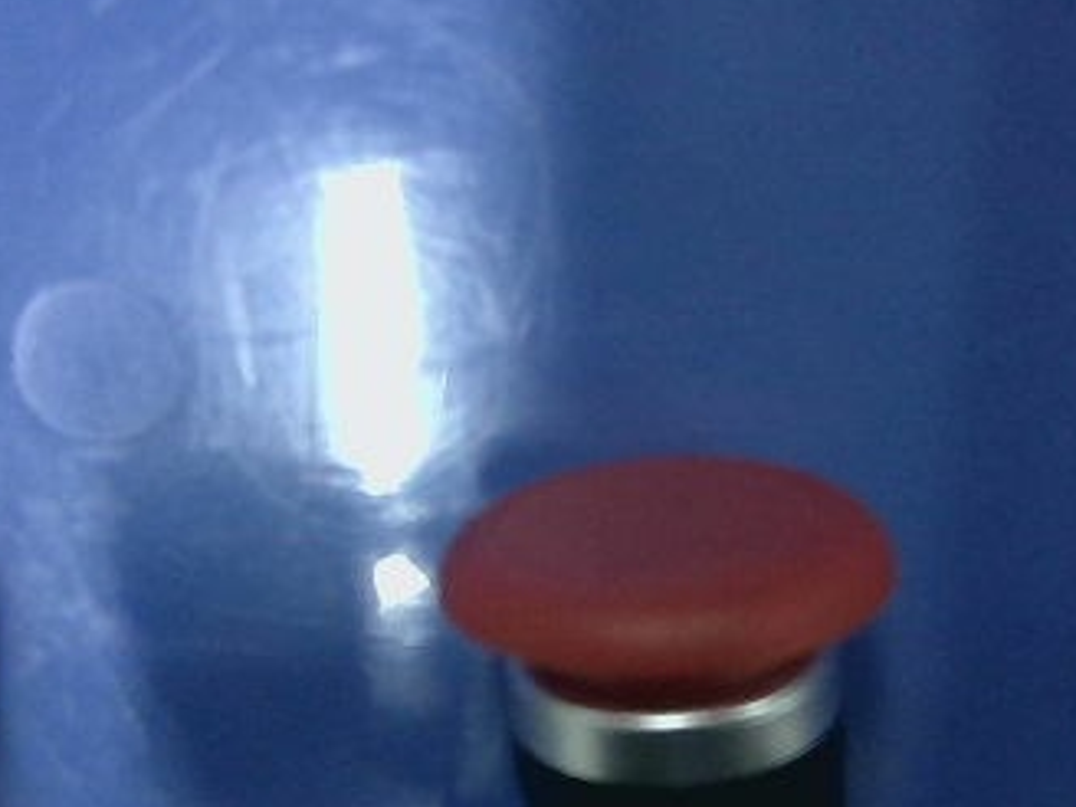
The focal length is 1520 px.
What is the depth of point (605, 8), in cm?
13.7
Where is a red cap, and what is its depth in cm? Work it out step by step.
Location: (647, 579)
Edge pixels: (444, 582), (893, 582)
Apparent size = 893 − 444 = 449 px
Actual size ≈ 4.0 cm
Depth = focal length × actual size ÷ apparent size = 1520 × 4.0 ÷ 449 = 13.5 cm
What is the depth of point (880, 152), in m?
0.141
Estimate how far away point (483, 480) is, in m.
0.148
